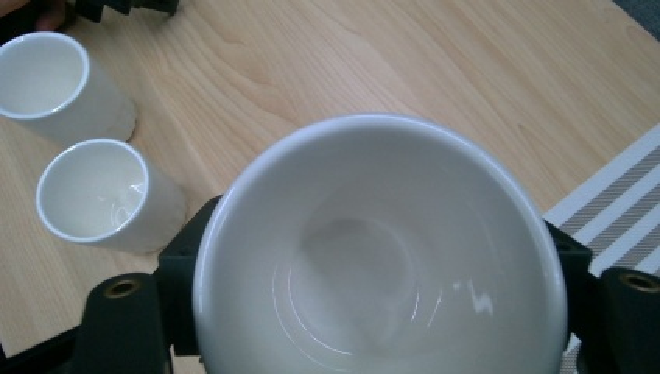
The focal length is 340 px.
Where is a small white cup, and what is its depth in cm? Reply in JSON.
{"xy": [111, 204], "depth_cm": 23.8}
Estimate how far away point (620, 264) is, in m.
0.26
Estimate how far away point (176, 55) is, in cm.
29.8
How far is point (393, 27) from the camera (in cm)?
31.9
